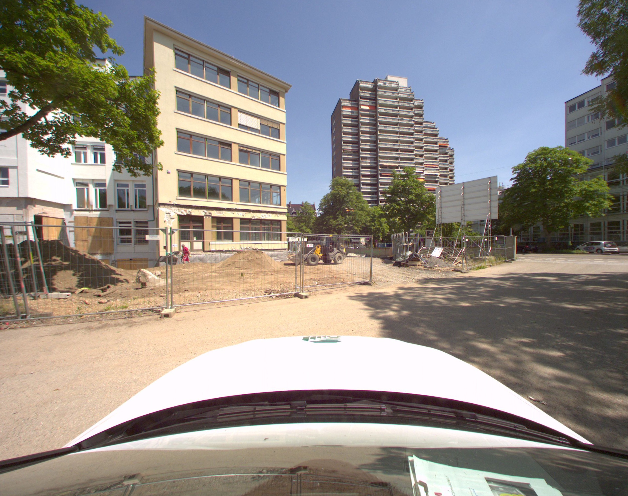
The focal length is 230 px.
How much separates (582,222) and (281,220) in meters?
45.2

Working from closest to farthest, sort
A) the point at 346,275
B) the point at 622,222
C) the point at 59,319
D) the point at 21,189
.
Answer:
the point at 59,319 < the point at 346,275 < the point at 21,189 < the point at 622,222

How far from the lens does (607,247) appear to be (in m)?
26.9

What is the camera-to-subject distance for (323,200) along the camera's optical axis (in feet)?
141

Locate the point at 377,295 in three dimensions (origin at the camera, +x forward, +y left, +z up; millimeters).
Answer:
(7331, -1850, -1503)

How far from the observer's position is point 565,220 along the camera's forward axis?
1192 inches

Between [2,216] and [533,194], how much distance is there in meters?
58.7

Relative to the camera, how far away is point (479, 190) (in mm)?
20093

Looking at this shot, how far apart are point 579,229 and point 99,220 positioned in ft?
208

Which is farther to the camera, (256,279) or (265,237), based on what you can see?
(265,237)

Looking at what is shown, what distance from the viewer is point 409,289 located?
828 cm

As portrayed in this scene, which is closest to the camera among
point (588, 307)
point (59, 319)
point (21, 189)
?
point (59, 319)

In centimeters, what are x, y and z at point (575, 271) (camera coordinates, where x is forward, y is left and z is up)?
(1160, -1267, -123)

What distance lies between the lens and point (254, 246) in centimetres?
2657

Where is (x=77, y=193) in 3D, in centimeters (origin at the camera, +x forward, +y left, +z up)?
(2643, 2706, 586)

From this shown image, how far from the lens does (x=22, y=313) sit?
4.82 m

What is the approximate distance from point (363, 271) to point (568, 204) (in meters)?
33.7

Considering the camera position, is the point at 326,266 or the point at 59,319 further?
the point at 326,266

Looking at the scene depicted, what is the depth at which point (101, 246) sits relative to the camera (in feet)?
82.3

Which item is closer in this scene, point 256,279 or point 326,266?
point 256,279

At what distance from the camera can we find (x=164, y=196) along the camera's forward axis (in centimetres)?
2138

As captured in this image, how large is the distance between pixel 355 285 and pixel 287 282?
9.31 ft

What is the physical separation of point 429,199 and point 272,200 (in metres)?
19.5
